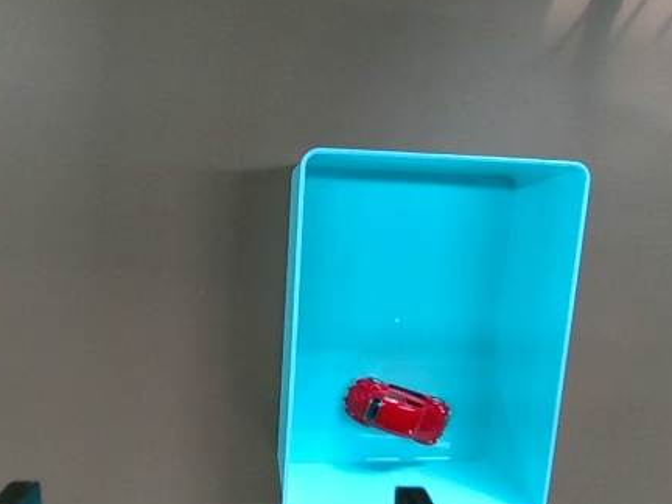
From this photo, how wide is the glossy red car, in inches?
roughly 1.7 inches
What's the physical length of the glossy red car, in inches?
3.6 inches or so.
